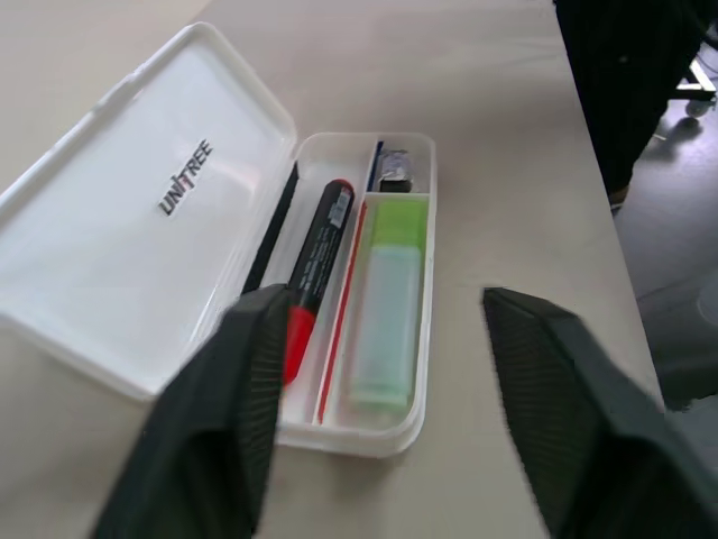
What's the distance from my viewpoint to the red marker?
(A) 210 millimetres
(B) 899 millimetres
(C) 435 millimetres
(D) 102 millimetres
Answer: (A) 210 millimetres
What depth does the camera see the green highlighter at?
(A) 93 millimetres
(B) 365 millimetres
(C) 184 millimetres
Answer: (C) 184 millimetres
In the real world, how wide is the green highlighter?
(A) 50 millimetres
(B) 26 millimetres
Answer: (B) 26 millimetres
